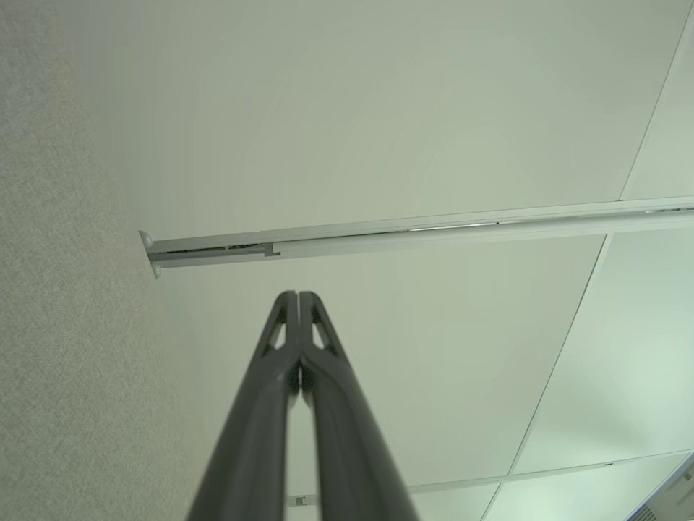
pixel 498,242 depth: 87.7 cm
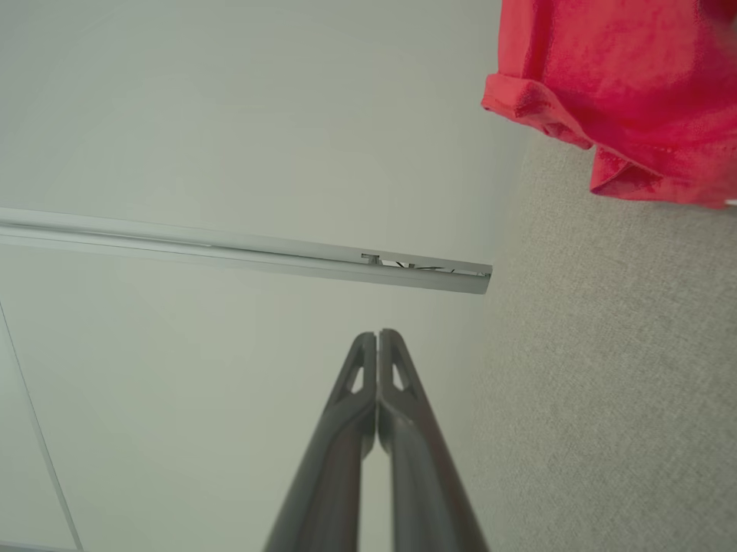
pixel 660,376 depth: 16.6 cm
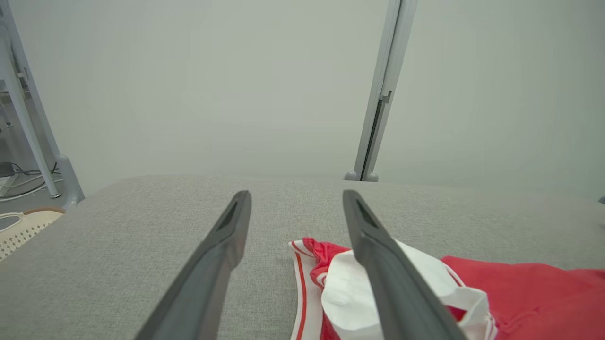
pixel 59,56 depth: 58.2 cm
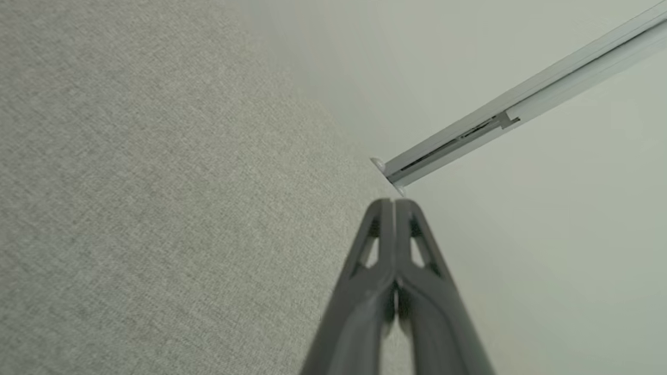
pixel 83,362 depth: 16.5 cm
